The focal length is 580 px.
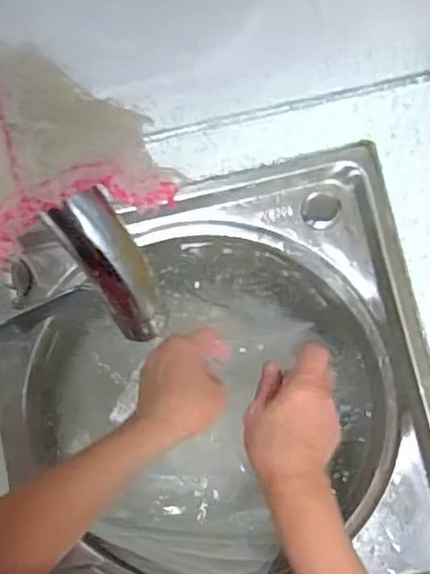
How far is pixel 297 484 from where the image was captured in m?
0.434

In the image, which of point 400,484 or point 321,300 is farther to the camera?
point 321,300

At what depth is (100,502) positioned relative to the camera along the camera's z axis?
15.92 inches

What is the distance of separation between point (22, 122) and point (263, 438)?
335 millimetres

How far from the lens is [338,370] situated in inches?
23.53

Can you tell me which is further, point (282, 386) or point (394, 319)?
point (394, 319)

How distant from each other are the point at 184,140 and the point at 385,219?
7.76 inches

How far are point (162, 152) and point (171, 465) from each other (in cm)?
29.3

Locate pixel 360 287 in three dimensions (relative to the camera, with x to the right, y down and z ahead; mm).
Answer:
(130, 7, 592)

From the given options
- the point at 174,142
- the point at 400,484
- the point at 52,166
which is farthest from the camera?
the point at 174,142

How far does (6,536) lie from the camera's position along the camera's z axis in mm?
345

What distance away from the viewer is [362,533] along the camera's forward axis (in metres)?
0.520

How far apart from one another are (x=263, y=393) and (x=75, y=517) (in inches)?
7.62

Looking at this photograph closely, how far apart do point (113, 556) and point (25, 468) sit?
0.388 ft

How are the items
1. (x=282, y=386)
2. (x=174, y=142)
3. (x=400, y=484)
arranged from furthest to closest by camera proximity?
(x=174, y=142), (x=400, y=484), (x=282, y=386)

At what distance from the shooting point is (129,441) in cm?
42.6

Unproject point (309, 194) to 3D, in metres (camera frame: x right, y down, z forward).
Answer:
(0.082, -0.077, 0.608)

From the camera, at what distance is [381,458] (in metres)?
0.551

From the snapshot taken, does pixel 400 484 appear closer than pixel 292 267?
Yes

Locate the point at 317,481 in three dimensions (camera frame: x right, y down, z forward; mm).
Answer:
(79, 148, 441)

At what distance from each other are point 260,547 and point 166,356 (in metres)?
0.198

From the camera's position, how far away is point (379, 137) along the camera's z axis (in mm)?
622

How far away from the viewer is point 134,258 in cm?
23.1
